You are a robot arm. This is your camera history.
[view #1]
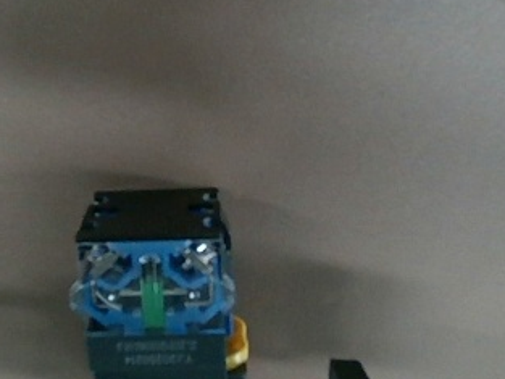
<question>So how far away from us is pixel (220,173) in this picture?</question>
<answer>about 6.3 inches</answer>
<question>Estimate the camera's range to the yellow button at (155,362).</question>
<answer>about 5.7 inches</answer>
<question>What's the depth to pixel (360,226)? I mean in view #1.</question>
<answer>about 6.7 inches</answer>
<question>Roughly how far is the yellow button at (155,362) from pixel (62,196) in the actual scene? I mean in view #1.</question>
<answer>about 1.9 inches</answer>
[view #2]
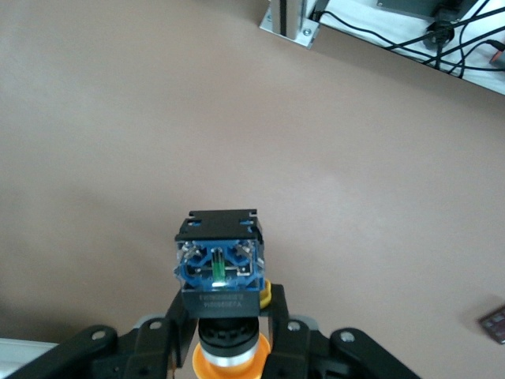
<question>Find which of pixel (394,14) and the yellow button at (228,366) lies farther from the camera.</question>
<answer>pixel (394,14)</answer>
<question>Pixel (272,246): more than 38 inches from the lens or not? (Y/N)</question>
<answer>N</answer>
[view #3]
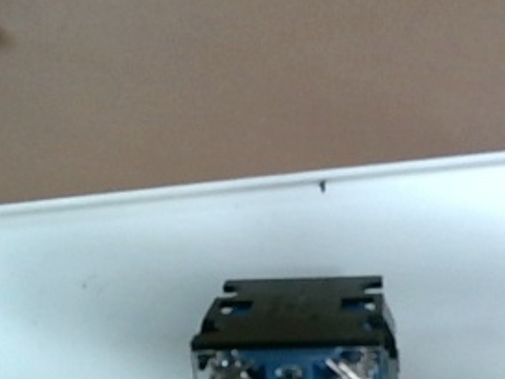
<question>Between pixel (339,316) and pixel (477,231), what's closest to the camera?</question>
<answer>pixel (339,316)</answer>
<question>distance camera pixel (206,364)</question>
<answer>about 5.0 inches</answer>
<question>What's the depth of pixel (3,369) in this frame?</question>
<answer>about 8.9 inches</answer>
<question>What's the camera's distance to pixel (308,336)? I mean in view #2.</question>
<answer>about 4.4 inches</answer>
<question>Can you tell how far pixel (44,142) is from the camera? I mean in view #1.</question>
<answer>about 6.0 inches</answer>
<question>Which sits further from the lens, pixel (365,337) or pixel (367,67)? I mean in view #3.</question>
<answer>pixel (367,67)</answer>
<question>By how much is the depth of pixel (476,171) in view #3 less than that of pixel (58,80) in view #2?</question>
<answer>12.4 inches</answer>
